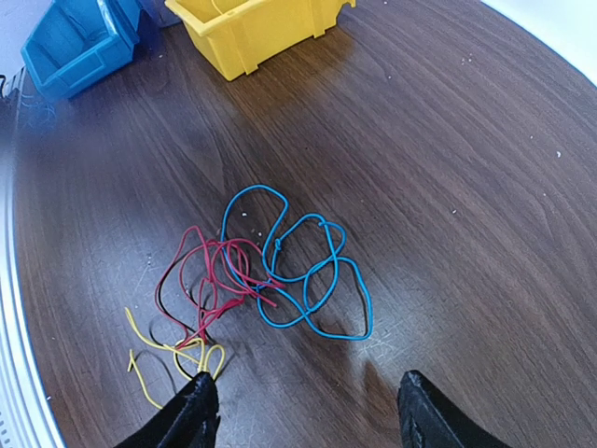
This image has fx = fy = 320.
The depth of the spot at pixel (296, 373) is 196 millimeters.
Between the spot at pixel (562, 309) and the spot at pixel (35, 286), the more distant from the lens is the spot at pixel (35, 286).
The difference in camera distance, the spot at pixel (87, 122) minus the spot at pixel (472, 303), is 136 millimeters.
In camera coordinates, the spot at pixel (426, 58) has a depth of 286 millimeters.
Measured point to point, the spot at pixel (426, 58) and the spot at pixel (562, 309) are 270 millimeters apart.
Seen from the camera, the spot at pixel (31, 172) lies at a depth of 322 millimeters.
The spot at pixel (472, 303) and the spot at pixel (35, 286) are 412 millimeters apart.
